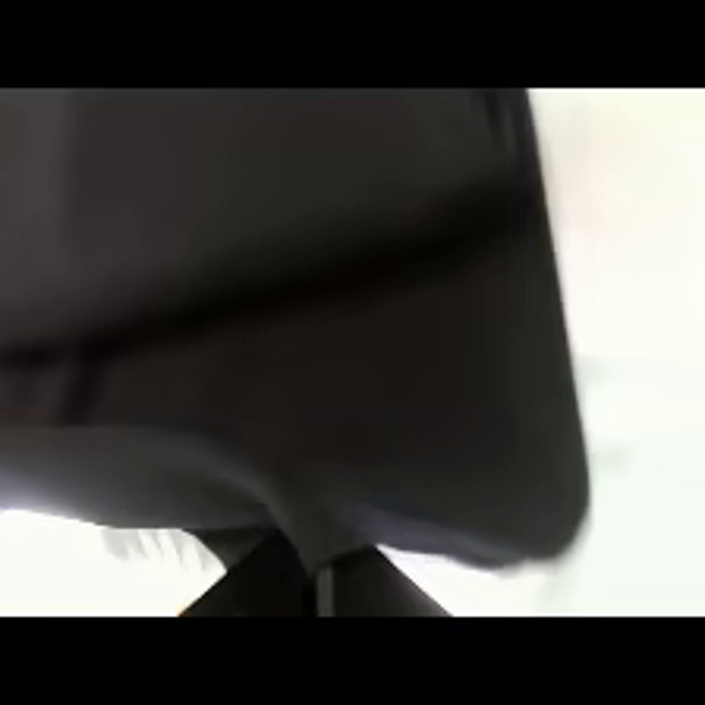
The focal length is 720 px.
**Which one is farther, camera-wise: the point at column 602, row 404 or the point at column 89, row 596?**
the point at column 89, row 596

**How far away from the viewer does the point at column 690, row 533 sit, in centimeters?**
19.1 cm

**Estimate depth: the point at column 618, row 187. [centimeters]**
17.2 cm

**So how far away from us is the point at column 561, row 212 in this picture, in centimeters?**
18.4 cm

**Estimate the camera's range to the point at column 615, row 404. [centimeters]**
19.3 cm

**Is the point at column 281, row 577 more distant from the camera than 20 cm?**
no

